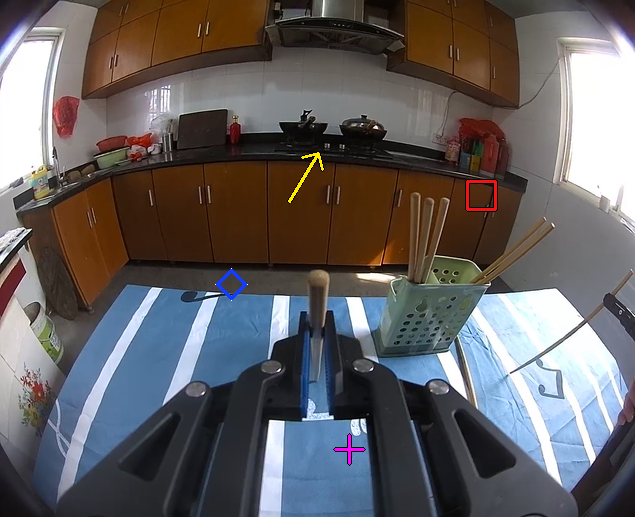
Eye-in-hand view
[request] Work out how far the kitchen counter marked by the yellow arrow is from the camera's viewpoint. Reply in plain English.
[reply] Approximately 1.3 m.
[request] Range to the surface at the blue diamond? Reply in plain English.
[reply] Estimated at 1.5 m.
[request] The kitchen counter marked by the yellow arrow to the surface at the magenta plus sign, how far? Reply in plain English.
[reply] It comes to 1.3 m.
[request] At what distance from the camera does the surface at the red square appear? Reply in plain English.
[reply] Roughly 1.4 m.
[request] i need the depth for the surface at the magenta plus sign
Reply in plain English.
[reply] Somewhere near 0.2 m.
